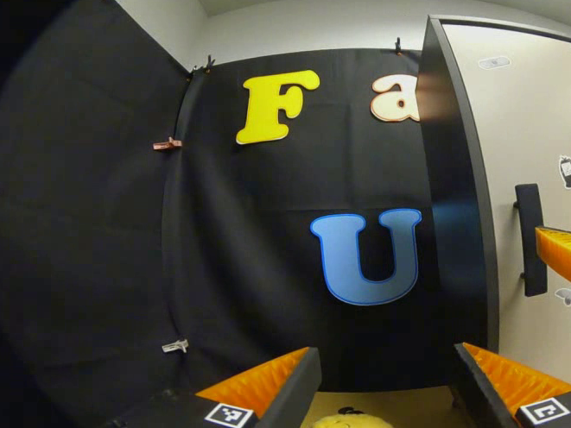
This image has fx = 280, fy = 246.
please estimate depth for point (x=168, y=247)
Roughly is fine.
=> Point (x=168, y=247) sits about 80 centimetres away.
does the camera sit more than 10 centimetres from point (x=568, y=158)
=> yes
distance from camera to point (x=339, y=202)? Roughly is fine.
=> Roughly 78 centimetres.
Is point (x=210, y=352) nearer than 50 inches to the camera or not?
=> yes
